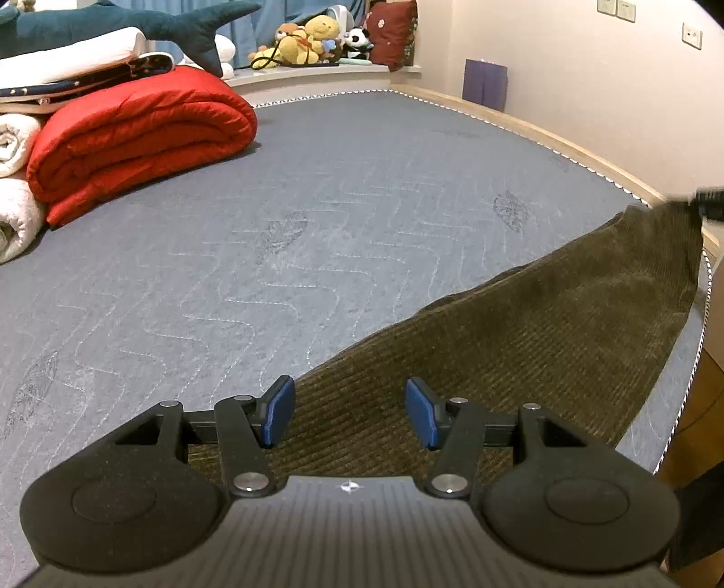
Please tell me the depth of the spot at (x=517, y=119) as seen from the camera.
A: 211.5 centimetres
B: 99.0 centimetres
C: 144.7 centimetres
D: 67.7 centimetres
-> B
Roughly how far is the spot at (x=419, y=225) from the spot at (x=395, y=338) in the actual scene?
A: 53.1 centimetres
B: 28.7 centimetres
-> B
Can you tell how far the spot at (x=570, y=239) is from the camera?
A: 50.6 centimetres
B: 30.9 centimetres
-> A
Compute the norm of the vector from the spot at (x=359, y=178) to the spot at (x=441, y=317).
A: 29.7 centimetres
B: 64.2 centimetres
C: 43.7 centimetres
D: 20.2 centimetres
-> C
